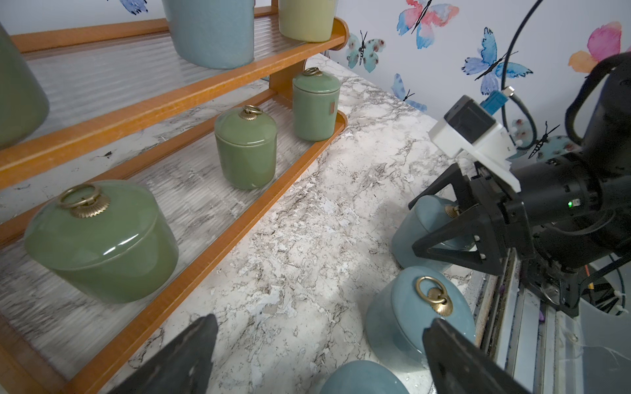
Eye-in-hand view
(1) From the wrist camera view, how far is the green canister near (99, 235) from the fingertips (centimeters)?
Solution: 16.3cm away.
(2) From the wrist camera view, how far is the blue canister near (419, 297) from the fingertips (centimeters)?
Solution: 12.6cm away.
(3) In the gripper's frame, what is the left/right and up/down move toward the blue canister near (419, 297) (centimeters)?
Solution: Move the gripper 8.4cm to the right and 6.3cm down.
